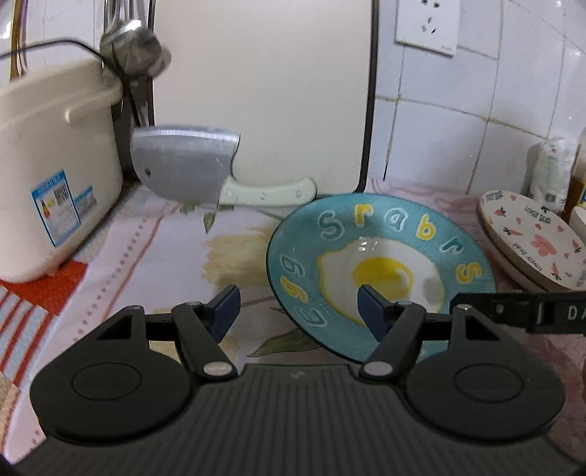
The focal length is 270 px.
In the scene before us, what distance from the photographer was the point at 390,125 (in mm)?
339

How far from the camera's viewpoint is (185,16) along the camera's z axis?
236mm

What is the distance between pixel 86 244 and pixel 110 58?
0.730 feet

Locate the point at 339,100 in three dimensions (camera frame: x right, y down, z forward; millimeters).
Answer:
(49, -143, 282)

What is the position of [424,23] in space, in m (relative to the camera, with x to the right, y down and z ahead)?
(0.162, -0.255, 0.243)

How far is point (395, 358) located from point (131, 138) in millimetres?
379

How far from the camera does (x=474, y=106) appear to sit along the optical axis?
0.995 feet

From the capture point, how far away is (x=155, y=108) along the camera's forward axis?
0.295m

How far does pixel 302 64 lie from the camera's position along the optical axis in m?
0.265

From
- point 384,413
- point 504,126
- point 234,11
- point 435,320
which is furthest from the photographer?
point 504,126

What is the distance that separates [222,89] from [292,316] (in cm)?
26.1

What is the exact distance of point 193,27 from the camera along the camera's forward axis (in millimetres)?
244

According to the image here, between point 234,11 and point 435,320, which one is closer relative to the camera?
point 435,320

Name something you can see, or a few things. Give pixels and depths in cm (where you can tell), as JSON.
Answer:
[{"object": "bottle", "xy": [551, 172]}, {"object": "cleaver", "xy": [186, 168], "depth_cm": 31.7}, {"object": "white board", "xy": [263, 92], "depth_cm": 28.3}, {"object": "cream rice cooker", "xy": [55, 165]}]

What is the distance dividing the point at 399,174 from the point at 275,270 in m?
0.268

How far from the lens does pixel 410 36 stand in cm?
25.7

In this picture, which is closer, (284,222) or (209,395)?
(209,395)

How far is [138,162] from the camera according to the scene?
0.316 meters
